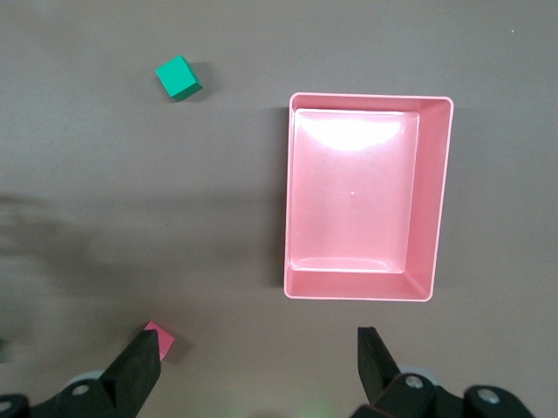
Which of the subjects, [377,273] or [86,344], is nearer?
[377,273]

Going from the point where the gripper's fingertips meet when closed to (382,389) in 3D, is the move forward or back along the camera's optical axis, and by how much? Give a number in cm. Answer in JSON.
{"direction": "back", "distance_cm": 4.9}

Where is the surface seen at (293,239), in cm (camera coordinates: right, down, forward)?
(2.3, 5.4, 63.4)

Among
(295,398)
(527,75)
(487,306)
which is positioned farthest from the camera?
(295,398)

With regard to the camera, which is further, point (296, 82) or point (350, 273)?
point (350, 273)

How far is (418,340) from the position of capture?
66.6 centimetres

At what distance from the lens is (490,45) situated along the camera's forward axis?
562 millimetres

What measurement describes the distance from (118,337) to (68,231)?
23.3 cm

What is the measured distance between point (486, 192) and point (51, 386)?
37.30 inches

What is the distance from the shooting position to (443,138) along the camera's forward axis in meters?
0.51

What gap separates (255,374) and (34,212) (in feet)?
1.74

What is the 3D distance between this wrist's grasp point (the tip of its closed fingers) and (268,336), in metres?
0.54

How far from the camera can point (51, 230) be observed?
63.6 cm

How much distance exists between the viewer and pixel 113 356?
2.244 ft

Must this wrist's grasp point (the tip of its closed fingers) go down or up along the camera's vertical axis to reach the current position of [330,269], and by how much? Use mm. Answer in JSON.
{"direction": "down", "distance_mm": 53}

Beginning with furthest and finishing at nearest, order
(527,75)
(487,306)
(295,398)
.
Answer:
(295,398)
(487,306)
(527,75)

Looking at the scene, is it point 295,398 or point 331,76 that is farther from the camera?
point 295,398

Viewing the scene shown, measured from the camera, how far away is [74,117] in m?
0.60

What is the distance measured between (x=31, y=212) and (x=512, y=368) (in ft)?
3.25

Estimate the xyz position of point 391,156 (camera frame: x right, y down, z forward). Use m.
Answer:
(0.195, -0.096, 0.598)

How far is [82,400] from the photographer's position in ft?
0.32

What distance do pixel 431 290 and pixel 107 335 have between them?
2.033 feet

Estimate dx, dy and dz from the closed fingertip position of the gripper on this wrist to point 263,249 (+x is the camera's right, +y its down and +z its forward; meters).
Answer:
(-0.022, 0.014, 0.472)

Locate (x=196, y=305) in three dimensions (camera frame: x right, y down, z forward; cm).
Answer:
(-16.6, 18.6, 66.0)

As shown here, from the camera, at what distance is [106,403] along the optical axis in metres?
0.10

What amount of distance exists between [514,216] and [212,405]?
2.311 feet

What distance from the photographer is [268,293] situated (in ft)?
2.14
